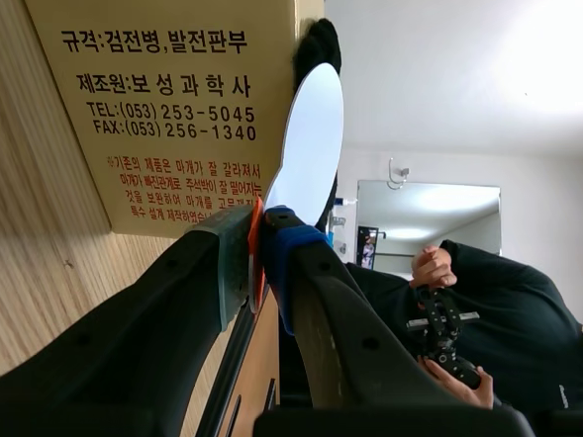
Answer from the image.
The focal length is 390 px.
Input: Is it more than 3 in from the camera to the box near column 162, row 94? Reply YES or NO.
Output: YES
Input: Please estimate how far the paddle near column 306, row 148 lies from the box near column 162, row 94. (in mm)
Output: about 60 mm
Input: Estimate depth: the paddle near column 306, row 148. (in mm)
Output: about 156 mm
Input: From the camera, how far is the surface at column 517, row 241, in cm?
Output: about 221.9 cm
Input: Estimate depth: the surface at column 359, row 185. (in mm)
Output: about 2497 mm
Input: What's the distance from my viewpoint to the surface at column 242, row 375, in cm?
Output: about 48.6 cm
